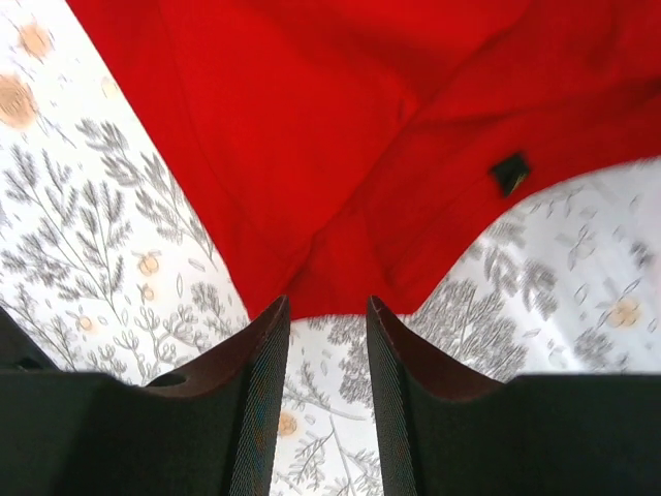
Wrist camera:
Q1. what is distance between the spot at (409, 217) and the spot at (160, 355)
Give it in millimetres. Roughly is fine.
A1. ~181 mm

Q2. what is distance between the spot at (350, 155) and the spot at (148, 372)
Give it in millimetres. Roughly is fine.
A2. ~195 mm

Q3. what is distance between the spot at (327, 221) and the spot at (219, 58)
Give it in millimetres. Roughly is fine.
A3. ~95 mm

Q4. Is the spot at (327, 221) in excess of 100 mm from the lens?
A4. yes

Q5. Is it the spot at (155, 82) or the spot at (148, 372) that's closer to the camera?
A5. the spot at (155, 82)

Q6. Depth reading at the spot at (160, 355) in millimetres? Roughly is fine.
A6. ~261 mm

